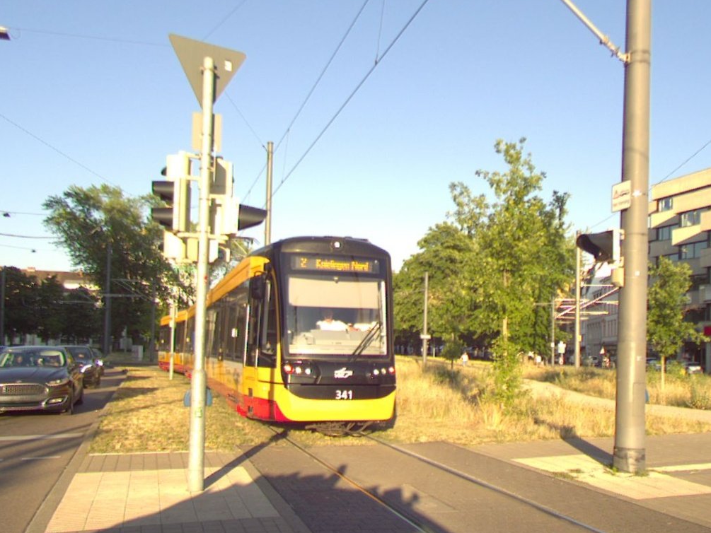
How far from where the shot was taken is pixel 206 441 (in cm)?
1095

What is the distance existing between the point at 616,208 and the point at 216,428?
8043 mm

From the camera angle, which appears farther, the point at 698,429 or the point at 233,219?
the point at 698,429

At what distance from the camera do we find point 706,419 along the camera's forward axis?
1474 cm

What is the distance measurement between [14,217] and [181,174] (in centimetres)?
4268

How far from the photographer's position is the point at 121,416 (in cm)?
1456

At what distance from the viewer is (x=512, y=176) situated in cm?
1441

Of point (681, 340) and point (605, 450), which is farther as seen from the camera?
point (681, 340)

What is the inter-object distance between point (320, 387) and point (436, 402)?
9.05 meters

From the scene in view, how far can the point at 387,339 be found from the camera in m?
12.6

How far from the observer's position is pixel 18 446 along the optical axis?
1064 centimetres

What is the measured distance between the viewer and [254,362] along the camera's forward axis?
12.3 metres

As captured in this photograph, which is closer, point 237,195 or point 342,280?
point 237,195

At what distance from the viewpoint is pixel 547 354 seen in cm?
7291

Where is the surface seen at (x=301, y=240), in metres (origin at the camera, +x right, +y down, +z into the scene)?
(-0.90, -0.41, 11.96)

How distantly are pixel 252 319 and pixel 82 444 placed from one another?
3.52 m

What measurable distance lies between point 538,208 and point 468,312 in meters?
16.8

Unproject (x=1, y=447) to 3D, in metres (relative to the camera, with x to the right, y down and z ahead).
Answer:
(-5.22, 2.60, 10.49)

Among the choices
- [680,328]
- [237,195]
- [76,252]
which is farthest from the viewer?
[76,252]

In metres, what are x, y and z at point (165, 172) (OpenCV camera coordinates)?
(-1.95, -0.93, 7.49)

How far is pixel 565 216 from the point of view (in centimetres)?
1382

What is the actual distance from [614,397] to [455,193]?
14136 millimetres

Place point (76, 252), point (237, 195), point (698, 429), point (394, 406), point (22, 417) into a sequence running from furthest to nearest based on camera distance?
1. point (76, 252)
2. point (22, 417)
3. point (698, 429)
4. point (394, 406)
5. point (237, 195)
